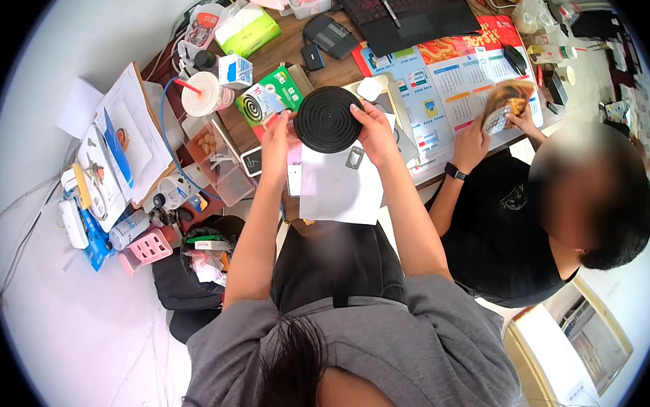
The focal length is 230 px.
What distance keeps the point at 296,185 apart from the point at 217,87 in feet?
1.00

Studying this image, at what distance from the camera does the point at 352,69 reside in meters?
0.46

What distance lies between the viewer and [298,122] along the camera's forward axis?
36.7 centimetres

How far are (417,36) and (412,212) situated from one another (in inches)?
17.20

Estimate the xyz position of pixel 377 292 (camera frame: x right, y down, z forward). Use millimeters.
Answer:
(108, 183, 427)

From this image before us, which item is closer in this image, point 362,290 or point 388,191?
point 388,191

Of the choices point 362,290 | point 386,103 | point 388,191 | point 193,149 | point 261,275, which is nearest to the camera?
point 261,275

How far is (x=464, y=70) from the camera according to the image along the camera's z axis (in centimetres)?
43.7

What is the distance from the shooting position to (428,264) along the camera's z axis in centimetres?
33.7

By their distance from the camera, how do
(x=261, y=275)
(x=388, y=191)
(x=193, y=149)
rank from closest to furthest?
(x=261, y=275)
(x=388, y=191)
(x=193, y=149)

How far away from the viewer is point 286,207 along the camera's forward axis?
59.7 cm

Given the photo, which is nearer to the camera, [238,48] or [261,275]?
[261,275]

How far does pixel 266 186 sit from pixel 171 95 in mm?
531

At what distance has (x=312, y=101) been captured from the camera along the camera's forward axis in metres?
0.36

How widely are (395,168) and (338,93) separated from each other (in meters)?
0.17

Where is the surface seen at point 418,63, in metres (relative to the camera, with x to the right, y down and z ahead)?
(0.230, -0.352, 0.445)

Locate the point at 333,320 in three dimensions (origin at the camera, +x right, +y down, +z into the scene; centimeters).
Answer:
(1.0, 15.1, 26.2)

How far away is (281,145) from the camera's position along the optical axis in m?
0.35

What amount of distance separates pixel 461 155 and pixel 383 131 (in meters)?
0.25

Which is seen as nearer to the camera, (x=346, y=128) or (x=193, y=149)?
(x=346, y=128)

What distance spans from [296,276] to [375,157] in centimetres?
33.8

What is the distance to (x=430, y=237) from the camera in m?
0.34

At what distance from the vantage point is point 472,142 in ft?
1.37
